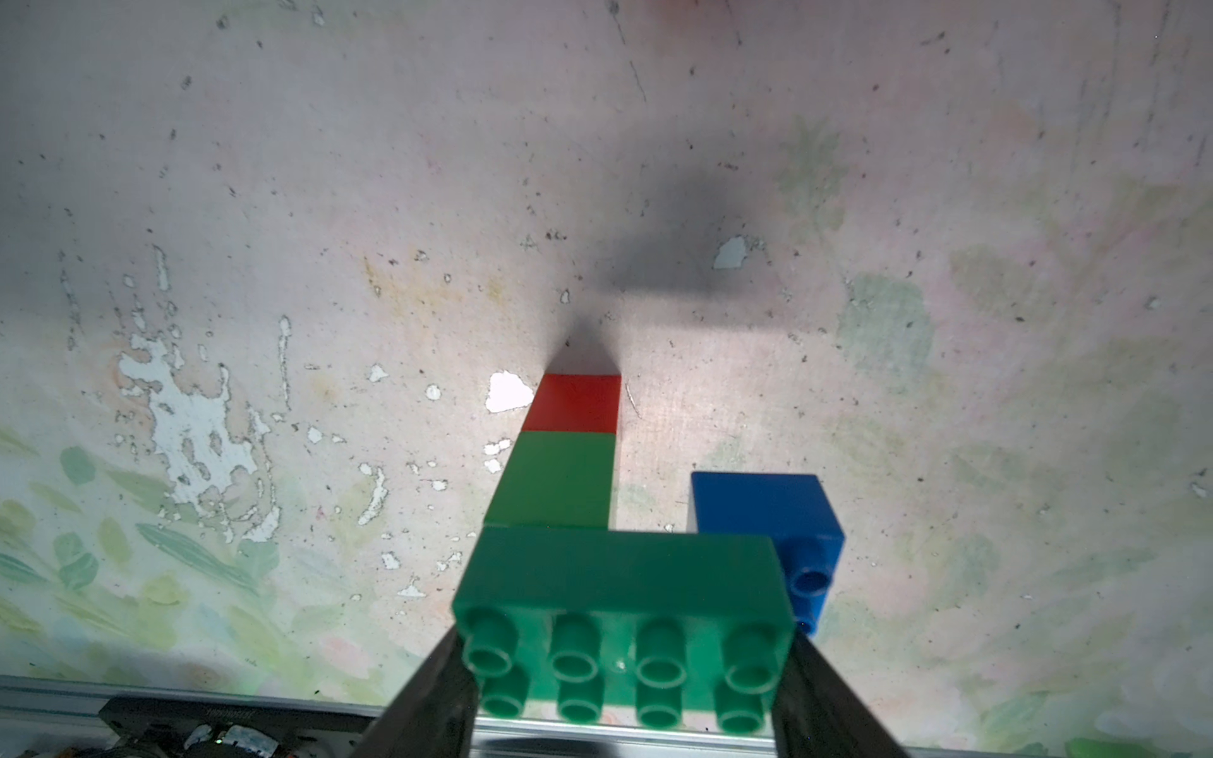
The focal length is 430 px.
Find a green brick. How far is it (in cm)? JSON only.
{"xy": [553, 487], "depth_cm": 11.9}
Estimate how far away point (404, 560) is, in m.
0.231
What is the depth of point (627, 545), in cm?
8.1
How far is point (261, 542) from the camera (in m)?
0.229
